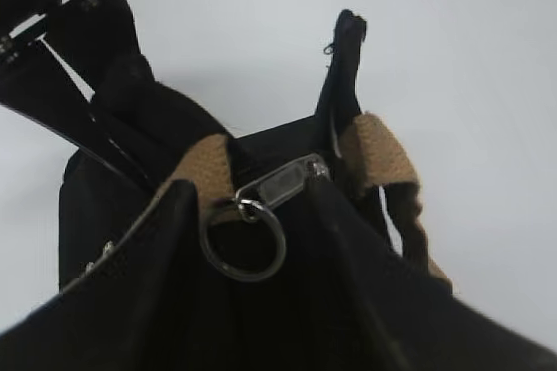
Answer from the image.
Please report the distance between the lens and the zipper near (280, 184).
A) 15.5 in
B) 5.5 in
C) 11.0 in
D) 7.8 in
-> B) 5.5 in
